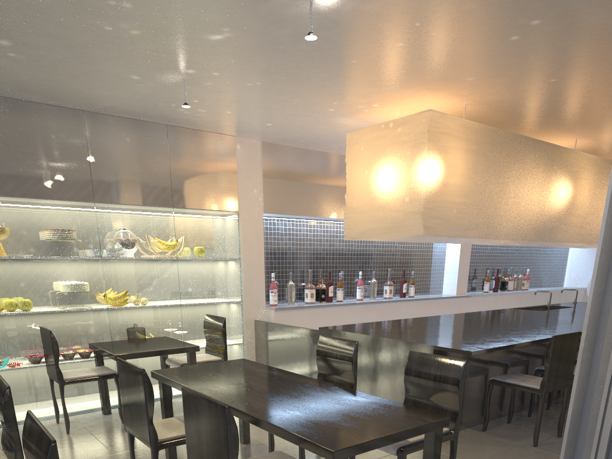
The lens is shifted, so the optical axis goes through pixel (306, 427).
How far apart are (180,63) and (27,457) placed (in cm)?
133

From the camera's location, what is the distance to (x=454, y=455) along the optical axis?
136 cm

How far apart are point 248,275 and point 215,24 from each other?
1.37m

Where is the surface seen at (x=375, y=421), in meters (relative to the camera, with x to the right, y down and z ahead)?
(0.15, -0.01, 1.09)

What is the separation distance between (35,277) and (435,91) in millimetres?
1676

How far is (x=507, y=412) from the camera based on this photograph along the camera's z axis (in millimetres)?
2211

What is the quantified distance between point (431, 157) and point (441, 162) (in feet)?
0.18

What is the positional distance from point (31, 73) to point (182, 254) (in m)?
0.88

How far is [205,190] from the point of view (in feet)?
7.65

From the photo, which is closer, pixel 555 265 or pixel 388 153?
pixel 388 153

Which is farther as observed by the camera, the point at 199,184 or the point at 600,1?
the point at 199,184

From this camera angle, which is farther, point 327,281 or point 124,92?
point 327,281

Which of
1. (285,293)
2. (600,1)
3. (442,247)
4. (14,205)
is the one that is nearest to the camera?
(600,1)

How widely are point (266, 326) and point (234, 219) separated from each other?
1.80 ft

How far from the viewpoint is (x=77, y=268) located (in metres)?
2.08

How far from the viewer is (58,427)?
2.05 m

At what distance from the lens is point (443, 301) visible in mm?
3501

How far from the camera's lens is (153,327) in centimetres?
234

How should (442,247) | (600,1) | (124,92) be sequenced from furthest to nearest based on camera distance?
(442,247) > (124,92) > (600,1)

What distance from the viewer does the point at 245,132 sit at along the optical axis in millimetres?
2292

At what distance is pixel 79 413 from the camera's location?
2.24 metres

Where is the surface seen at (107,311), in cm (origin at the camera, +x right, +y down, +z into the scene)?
(-88, -52, 220)

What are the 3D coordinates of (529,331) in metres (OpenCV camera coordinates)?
(0.96, -0.41, 2.11)
